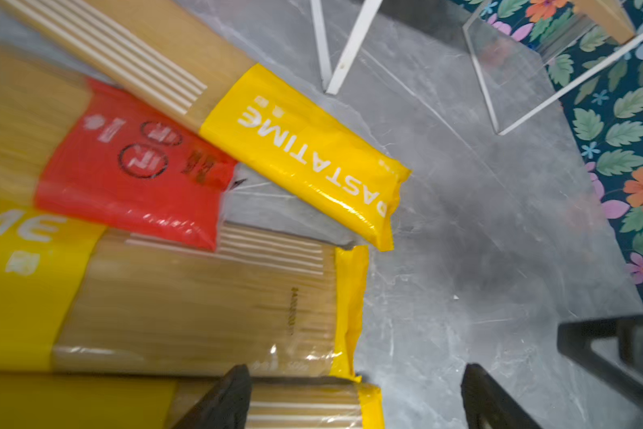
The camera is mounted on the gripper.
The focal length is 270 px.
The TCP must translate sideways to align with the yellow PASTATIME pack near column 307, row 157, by 3.7 centimetres left.
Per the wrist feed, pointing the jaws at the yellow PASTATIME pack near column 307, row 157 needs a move up.
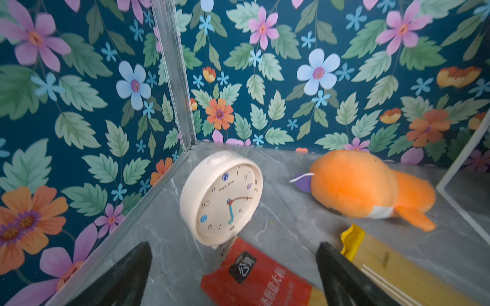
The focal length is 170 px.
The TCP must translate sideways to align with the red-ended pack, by 2.3 centimetres right.
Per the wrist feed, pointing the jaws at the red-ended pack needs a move down.
